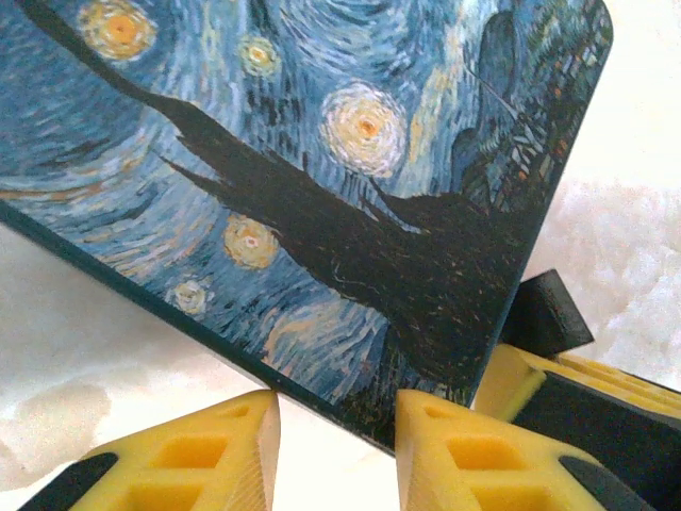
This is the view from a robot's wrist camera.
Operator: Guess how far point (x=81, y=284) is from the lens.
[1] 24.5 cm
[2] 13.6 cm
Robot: [2] 13.6 cm
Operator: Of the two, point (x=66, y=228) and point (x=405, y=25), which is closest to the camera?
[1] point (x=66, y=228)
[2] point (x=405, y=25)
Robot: [1] point (x=66, y=228)
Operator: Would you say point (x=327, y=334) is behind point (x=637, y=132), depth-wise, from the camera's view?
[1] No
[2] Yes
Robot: [1] No
